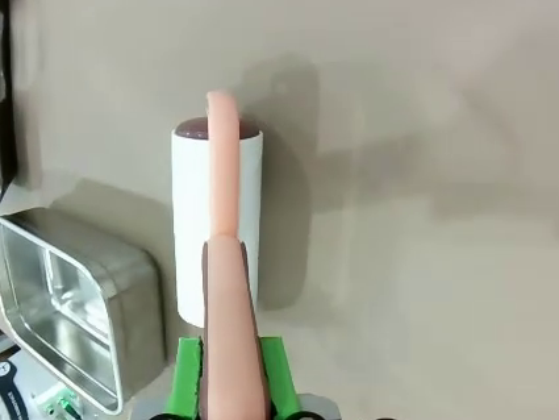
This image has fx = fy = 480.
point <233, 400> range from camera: 11.0 centimetres
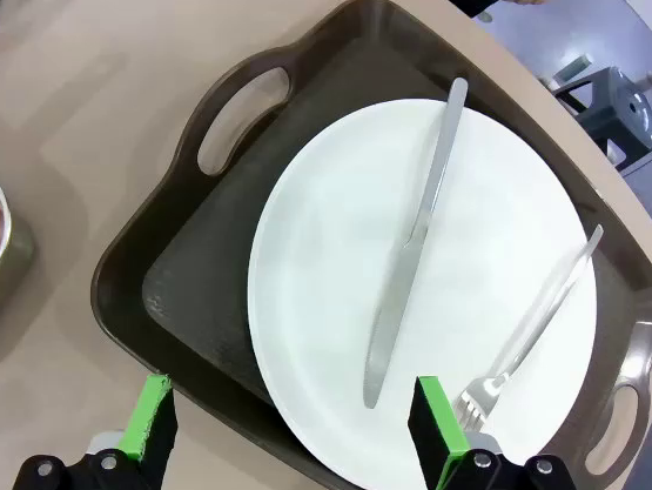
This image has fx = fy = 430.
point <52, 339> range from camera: 21.0 centimetres
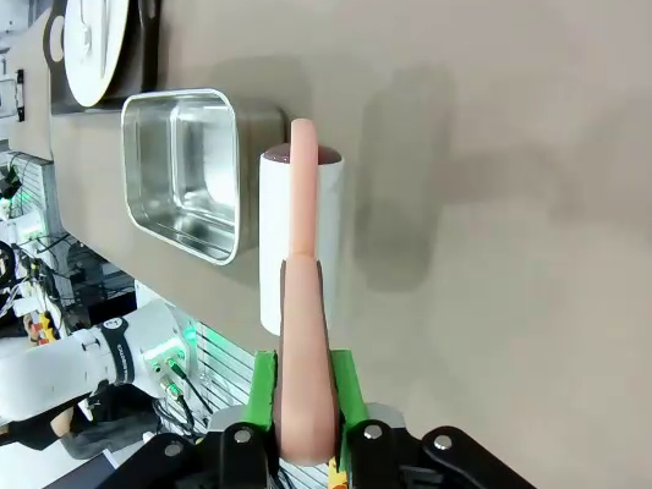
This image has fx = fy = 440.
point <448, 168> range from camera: 26.9 centimetres
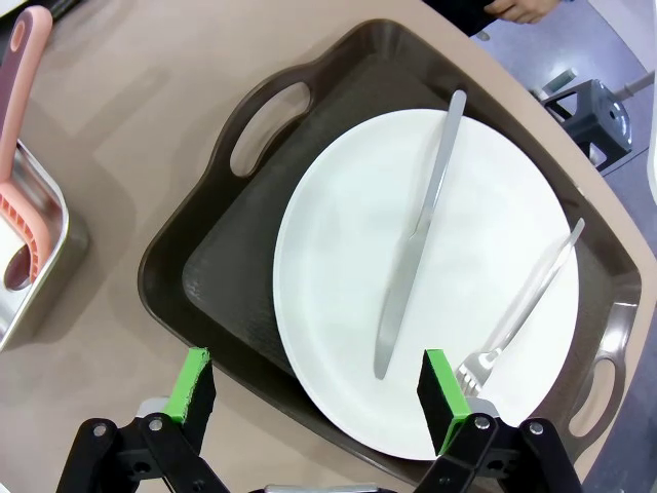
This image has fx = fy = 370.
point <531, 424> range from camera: 8.6 centimetres
